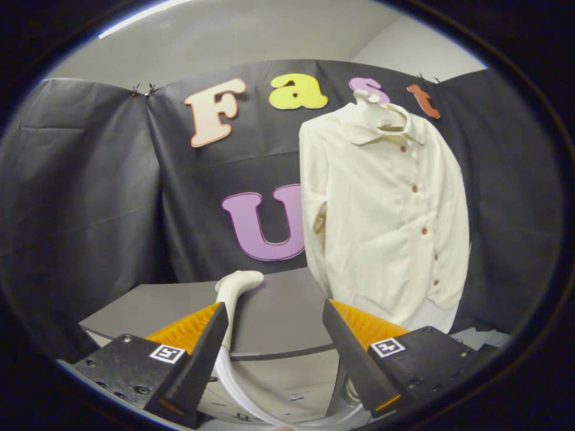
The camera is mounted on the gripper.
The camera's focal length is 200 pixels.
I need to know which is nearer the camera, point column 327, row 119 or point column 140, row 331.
Should be point column 140, row 331.

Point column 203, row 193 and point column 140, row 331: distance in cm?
It comes to 55.5 cm.

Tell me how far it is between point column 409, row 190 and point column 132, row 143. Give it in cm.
approx 87.5 cm

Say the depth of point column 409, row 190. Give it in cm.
The camera is 33.0 cm from point column 409, row 190.

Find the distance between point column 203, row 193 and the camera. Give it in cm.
65.3 cm, roughly.

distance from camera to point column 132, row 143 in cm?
51.7 cm from the camera.

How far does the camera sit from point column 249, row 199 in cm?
It's roughly 67.2 cm from the lens.

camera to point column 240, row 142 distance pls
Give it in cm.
Estimated at 63.9 cm.

